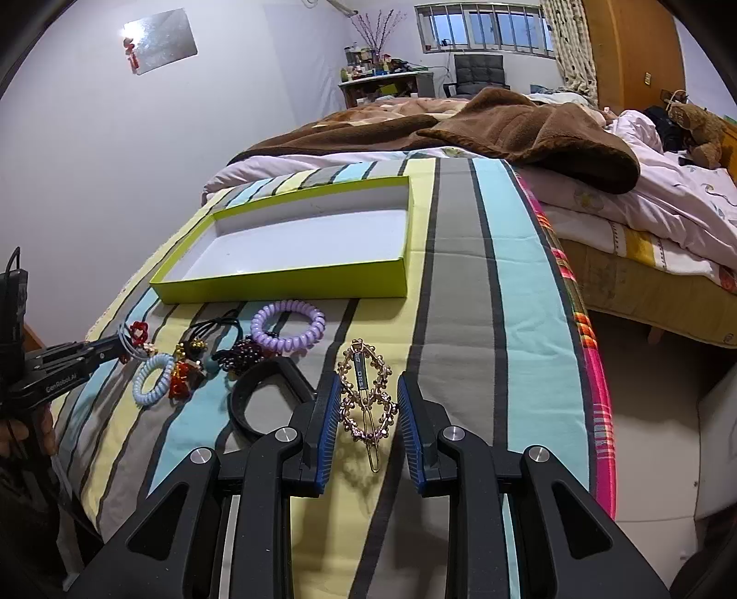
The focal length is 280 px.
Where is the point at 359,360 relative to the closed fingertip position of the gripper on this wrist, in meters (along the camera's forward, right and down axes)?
(0.011, -0.005, -0.011)

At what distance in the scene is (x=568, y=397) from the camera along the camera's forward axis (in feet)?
0.390

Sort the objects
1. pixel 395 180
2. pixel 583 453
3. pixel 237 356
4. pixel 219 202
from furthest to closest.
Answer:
pixel 219 202 → pixel 395 180 → pixel 237 356 → pixel 583 453

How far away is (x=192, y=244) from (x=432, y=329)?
31.9cm

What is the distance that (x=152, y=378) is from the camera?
19.7 centimetres

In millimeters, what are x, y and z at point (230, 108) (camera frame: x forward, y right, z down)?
(1196, -790, -1163)

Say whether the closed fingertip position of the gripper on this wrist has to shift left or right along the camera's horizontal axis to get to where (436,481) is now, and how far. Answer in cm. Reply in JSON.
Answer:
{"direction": "right", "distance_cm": 1.7}

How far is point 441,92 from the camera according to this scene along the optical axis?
6.225ft

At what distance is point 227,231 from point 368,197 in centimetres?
20.6

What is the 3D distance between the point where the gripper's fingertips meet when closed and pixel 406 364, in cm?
4.1

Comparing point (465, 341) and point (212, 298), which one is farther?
point (212, 298)

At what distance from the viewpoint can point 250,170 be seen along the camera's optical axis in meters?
0.683

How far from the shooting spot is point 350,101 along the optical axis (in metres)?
2.050

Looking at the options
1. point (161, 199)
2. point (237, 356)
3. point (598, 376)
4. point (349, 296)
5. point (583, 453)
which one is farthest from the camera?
point (161, 199)

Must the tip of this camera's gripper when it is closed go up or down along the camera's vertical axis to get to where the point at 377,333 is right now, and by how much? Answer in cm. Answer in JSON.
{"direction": "up", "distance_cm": 2.1}

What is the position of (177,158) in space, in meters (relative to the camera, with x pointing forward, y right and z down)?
(1.046, -0.954, -0.762)

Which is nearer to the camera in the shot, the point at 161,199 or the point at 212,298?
the point at 212,298

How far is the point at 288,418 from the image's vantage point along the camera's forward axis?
0.153 meters

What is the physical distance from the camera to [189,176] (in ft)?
3.762

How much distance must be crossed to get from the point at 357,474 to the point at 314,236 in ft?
0.760

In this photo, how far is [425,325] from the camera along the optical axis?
181 mm

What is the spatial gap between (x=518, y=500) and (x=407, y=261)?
0.173 meters

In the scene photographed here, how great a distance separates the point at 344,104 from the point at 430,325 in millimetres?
2640

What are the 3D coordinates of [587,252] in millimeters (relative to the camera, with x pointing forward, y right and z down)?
(402, 413, -106)

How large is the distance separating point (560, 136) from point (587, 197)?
0.427 feet

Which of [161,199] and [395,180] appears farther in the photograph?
[161,199]

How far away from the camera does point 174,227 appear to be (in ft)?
3.803
